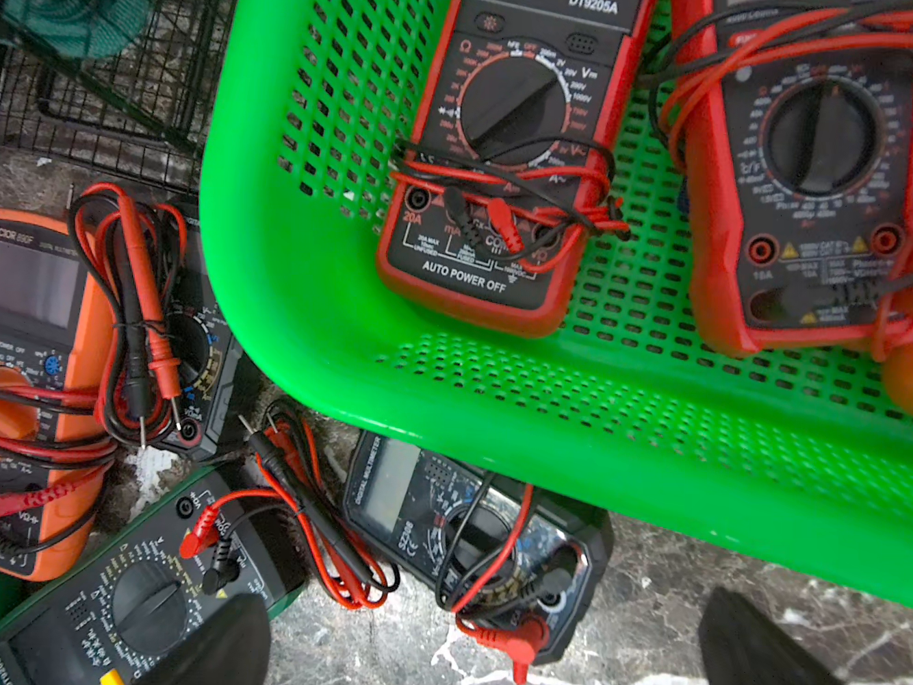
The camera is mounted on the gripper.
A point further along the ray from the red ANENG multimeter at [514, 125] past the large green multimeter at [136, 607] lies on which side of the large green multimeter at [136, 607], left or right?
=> Left.
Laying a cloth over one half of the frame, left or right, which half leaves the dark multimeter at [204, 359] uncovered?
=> Right.
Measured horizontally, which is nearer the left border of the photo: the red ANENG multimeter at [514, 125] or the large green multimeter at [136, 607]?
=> The large green multimeter.
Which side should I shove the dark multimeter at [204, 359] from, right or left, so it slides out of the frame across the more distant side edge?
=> Left.
